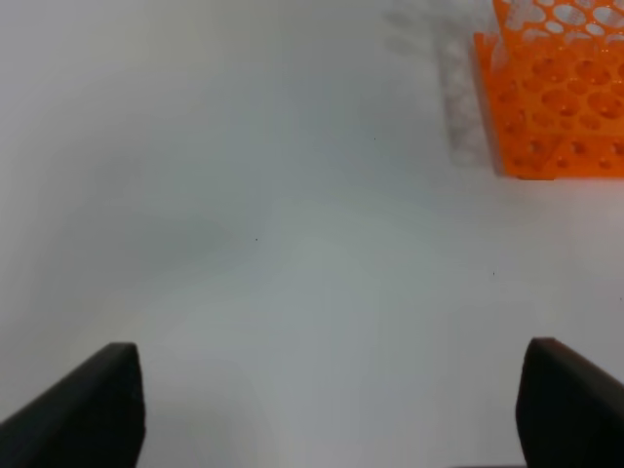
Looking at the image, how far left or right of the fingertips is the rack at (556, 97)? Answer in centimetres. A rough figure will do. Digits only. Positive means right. 18
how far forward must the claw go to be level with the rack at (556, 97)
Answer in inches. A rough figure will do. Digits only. 14
